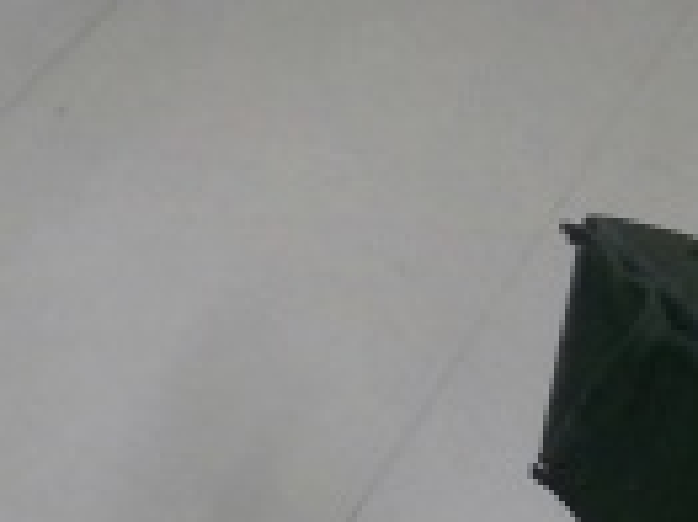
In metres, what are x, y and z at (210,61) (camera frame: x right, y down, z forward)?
(-0.026, -0.036, 0.218)

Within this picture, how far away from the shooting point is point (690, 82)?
0.229 metres

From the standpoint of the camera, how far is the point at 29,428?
0.554ft

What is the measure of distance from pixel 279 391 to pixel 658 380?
91 mm

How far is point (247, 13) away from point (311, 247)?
0.182 ft

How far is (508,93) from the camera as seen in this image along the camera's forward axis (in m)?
0.222

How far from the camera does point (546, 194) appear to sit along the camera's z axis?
20.9cm

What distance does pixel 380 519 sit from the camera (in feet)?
0.553

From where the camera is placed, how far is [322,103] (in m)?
0.215

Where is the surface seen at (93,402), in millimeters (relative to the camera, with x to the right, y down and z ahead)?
(-39, 21, 173)

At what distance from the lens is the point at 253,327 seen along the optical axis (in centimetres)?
18.5

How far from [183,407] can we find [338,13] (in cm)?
9.0

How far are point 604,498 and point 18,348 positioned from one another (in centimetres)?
10.5

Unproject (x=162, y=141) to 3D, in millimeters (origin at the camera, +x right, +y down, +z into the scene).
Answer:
(-33, -21, 205)

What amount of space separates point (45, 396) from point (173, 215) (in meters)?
0.040

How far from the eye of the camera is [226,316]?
18.5 centimetres

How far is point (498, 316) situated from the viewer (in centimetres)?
19.3
